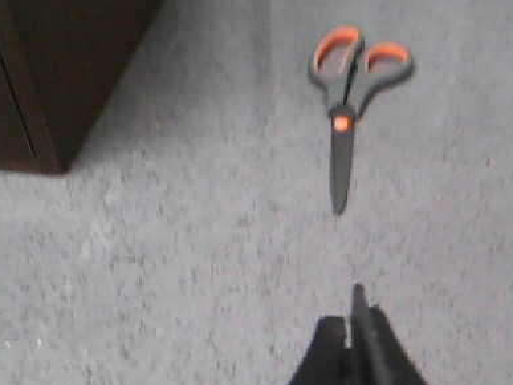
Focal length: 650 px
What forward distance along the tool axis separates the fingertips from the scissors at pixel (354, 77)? 15.2 inches.
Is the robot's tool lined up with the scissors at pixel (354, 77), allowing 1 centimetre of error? No.
